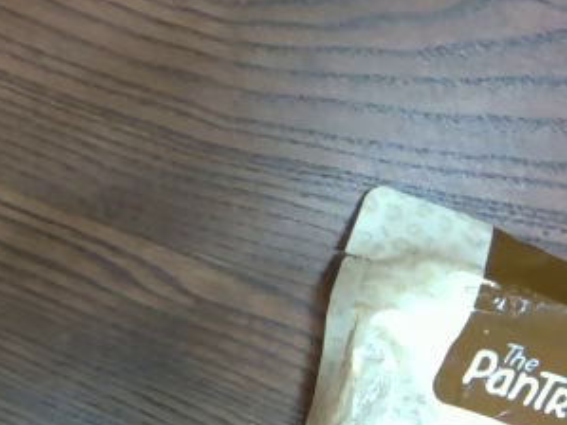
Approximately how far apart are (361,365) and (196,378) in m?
0.061

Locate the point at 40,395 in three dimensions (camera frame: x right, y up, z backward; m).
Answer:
(-0.092, -0.070, -0.219)

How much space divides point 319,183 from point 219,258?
0.045m

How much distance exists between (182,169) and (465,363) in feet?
0.380

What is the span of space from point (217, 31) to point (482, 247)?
0.116m

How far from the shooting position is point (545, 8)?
230 millimetres

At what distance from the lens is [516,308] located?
0.694 ft

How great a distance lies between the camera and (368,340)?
206mm

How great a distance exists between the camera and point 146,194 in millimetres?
220

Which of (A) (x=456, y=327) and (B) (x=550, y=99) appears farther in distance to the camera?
(B) (x=550, y=99)

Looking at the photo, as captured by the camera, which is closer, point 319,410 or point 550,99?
point 319,410

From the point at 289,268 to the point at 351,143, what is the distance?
49 millimetres

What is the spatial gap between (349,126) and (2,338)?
0.491 feet

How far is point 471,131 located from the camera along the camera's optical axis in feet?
0.751

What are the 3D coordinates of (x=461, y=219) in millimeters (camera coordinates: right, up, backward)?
(60, -3, -225)

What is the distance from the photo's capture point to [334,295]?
21.4cm

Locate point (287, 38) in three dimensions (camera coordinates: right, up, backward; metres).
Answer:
(0.000, 0.060, -0.222)

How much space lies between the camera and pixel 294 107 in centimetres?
22.3

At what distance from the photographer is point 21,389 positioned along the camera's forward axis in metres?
0.219

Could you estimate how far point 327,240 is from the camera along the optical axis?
226 mm
